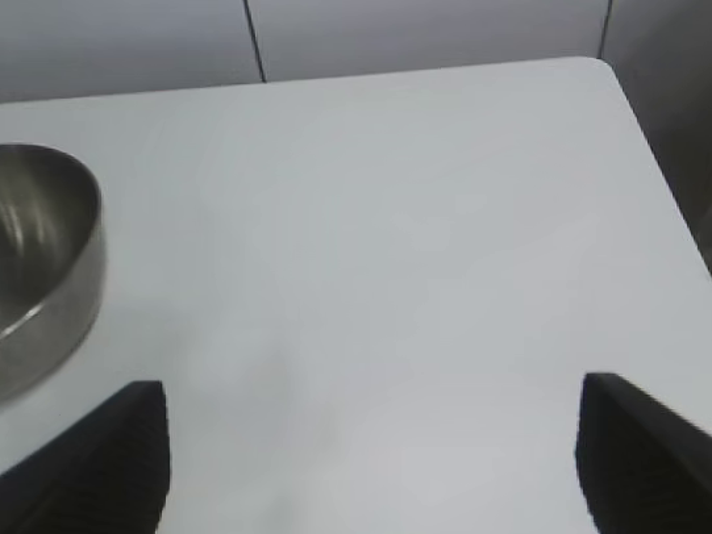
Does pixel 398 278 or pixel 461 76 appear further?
pixel 461 76

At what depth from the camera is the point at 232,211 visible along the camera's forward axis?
0.451m

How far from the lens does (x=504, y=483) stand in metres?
0.338

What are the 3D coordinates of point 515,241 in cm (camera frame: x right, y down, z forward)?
(10.4, -1.7, 44.0)

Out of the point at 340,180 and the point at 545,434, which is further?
the point at 340,180

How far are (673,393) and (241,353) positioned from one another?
23.9 cm

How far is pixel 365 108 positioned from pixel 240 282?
0.192m

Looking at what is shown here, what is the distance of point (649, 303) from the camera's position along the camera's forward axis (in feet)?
1.347

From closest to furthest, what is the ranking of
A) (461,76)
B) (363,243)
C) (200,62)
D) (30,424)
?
(30,424), (363,243), (461,76), (200,62)

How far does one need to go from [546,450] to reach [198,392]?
185 mm

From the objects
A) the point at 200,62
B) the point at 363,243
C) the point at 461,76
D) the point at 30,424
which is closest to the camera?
the point at 30,424

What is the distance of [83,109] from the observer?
515mm

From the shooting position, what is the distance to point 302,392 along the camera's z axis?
367 millimetres

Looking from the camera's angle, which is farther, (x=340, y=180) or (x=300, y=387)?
(x=340, y=180)

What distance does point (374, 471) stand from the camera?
0.340 meters

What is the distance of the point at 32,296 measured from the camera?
433 mm

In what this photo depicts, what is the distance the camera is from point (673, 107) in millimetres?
744

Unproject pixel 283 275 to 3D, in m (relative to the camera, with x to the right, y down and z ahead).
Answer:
(-0.045, 0.005, 0.417)

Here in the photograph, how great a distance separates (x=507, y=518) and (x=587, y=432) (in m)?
0.231

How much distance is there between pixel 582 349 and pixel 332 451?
6.11 inches

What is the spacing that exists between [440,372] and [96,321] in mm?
201

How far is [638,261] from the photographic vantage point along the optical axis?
1.416 ft

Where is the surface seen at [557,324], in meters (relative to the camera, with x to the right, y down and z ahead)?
(0.119, 0.034, 0.399)
